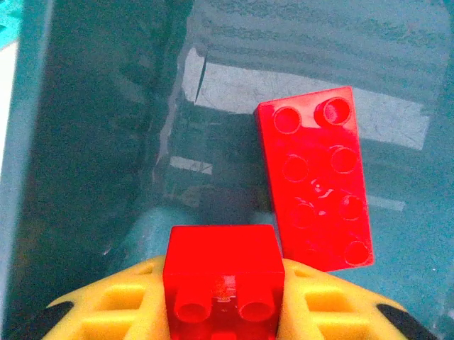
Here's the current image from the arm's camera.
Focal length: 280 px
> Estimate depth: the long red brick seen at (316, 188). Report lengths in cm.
9.6 centimetres.
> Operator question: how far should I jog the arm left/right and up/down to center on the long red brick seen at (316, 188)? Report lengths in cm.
Right by 3.1 centimetres / up by 2.5 centimetres.
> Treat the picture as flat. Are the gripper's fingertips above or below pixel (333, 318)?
Above.
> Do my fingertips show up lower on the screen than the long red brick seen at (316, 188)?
Yes.
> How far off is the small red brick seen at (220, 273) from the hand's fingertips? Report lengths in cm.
2.7 centimetres.
